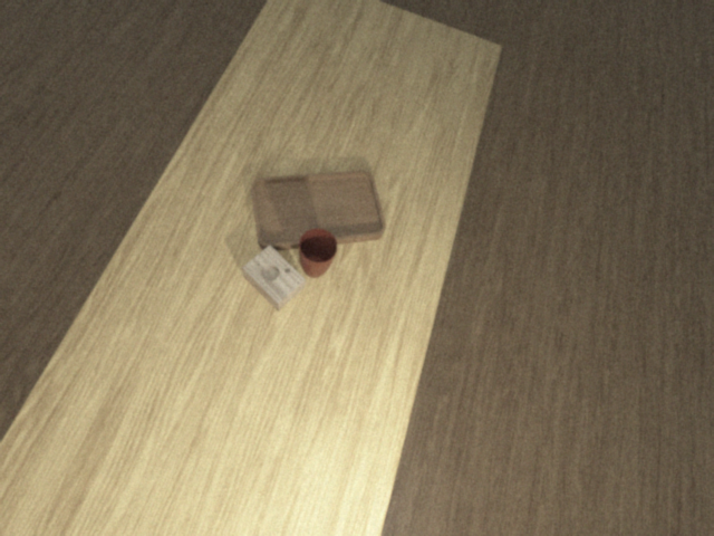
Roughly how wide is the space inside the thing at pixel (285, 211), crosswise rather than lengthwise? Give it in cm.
14.5 cm
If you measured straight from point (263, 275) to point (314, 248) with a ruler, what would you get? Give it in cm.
11.0 cm
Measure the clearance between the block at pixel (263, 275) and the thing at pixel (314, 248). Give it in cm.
1.2 cm
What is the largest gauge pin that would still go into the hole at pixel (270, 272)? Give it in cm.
3.2 cm
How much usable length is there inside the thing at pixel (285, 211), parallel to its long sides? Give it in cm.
24.6 cm
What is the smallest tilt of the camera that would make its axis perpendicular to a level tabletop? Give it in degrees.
25 degrees
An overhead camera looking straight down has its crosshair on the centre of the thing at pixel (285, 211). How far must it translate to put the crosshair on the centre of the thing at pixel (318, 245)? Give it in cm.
12.6 cm
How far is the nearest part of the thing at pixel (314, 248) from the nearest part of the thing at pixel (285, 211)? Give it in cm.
1.5 cm
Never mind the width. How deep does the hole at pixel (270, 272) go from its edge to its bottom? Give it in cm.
1.5 cm
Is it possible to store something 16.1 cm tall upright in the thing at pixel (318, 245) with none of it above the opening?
no
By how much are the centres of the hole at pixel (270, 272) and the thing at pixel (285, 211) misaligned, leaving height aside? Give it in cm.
18.1 cm
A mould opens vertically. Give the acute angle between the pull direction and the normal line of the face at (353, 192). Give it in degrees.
0 degrees
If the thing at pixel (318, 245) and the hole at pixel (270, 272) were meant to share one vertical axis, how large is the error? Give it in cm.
8.9 cm
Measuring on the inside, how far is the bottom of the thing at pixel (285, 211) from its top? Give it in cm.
1.6 cm
